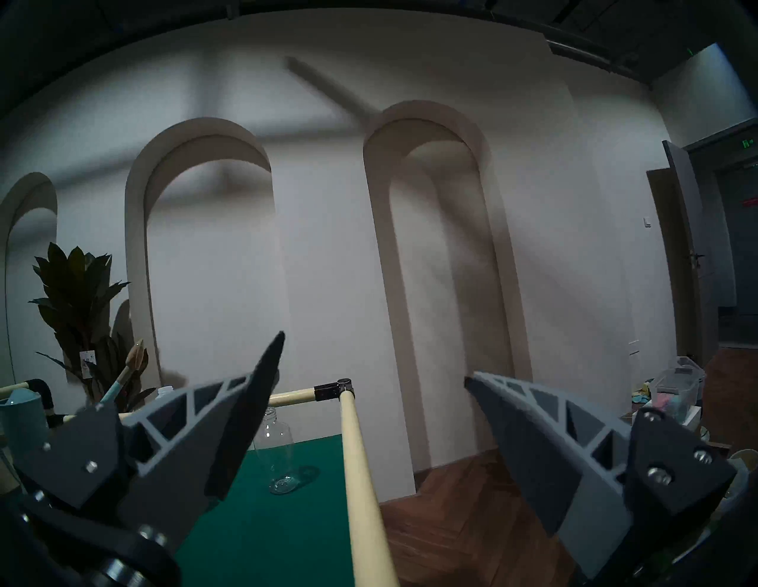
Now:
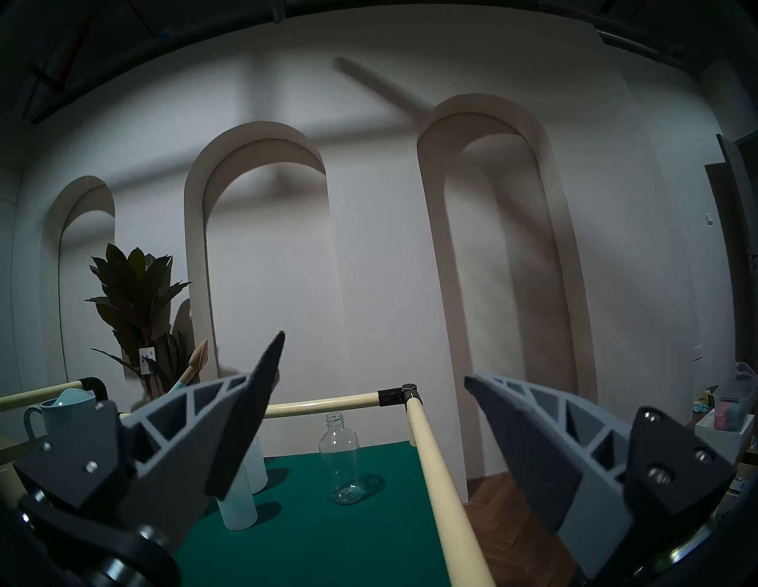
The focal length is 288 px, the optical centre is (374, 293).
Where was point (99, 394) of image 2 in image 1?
[44, 395]
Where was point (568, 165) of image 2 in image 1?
[507, 173]
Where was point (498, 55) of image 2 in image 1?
[446, 64]
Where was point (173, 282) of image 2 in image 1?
[112, 282]
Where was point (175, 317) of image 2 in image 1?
[114, 318]
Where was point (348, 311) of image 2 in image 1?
[294, 311]
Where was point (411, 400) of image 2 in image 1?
[344, 394]
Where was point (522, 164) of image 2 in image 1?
[464, 170]
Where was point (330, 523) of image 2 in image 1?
[265, 512]
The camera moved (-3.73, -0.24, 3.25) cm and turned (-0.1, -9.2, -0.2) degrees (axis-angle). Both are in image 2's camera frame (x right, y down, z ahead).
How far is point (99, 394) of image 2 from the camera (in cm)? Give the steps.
Same point in image 1: (44, 395)
Lens distortion: too large to triangulate
Depth by eye ≈ 59.3 cm
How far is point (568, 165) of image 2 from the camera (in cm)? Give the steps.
Same point in image 1: (507, 173)
Lens distortion: too large to triangulate
Depth by eye ≈ 149.7 cm
